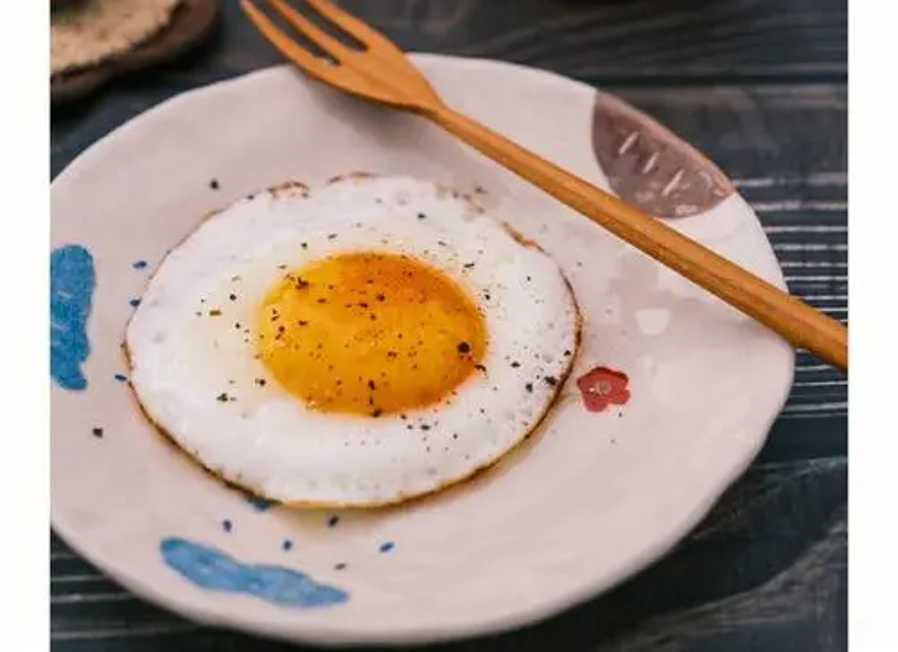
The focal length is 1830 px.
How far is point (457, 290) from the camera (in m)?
0.392
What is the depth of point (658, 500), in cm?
35.2
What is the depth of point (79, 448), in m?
0.359
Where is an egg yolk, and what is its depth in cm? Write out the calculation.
Position in the image: (370, 334)
Edges: (257, 329), (485, 338)
Size in pixels = sqrt((485 - 257)^2 + (338 - 329)^2) = 228 px
Physical size: about 4.7 cm
Distance from the camera = focal length * physical size / size in pixels = 1830 * 4.7 / 228 = 37.7 cm
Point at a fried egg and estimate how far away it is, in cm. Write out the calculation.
Position in the image: (352, 342)
Edges: (130, 356), (579, 327)
Size in pixels = sqrt((579 - 130)^2 + (356 - 327)^2) = 450 px
Physical size: about 9.3 cm
Distance from the camera = focal length * physical size / size in pixels = 1830 * 9.3 / 450 = 37.8 cm
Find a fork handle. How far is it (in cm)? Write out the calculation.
Position in the image: (661, 243)
Edges: (435, 110), (845, 351)
Size in pixels = sqrt((845 - 435)^2 + (351 - 110)^2) = 476 px
Physical size: about 10.0 cm
Distance from the camera = focal length * physical size / size in pixels = 1830 * 10.0 / 476 = 38.4 cm
